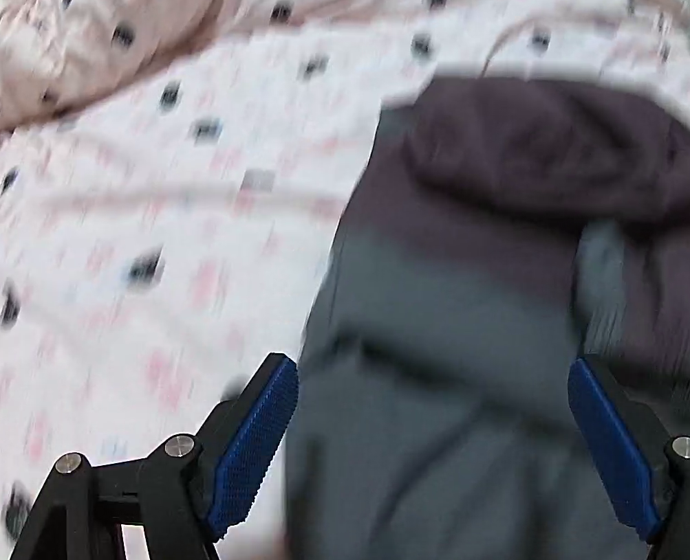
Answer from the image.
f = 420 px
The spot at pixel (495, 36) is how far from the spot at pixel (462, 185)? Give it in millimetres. approx. 319 millimetres
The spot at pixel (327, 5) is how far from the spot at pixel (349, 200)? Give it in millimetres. approx. 375 millimetres
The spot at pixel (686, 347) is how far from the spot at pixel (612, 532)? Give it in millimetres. approx. 83 millimetres
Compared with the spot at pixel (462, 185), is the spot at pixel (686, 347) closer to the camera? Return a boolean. true
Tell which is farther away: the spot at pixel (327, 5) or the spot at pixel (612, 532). the spot at pixel (327, 5)
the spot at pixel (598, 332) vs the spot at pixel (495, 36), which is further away the spot at pixel (495, 36)
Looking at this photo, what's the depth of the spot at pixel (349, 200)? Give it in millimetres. approx. 236 millimetres
